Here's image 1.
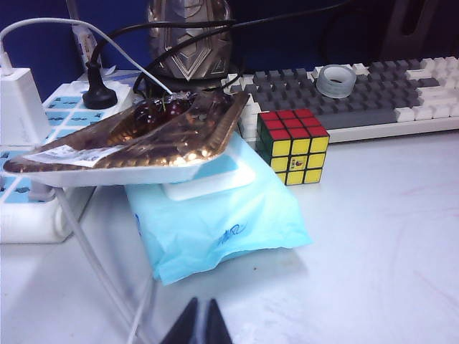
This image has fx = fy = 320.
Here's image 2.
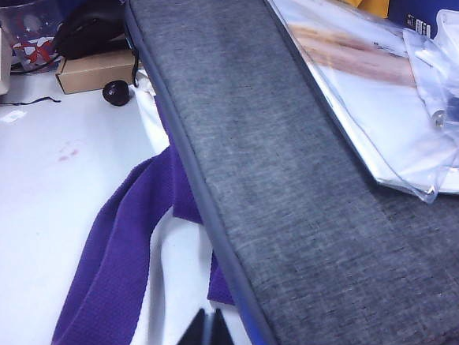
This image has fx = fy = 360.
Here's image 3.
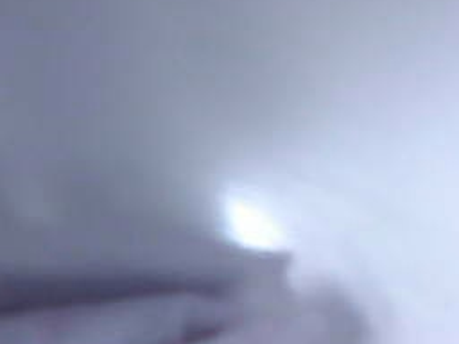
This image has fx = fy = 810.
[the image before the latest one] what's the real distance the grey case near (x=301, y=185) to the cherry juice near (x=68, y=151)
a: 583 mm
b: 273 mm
b

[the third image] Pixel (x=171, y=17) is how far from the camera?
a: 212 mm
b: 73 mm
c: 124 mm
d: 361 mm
b

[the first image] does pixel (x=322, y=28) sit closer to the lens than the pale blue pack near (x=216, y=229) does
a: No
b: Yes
a

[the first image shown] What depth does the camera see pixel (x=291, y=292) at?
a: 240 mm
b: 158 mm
a

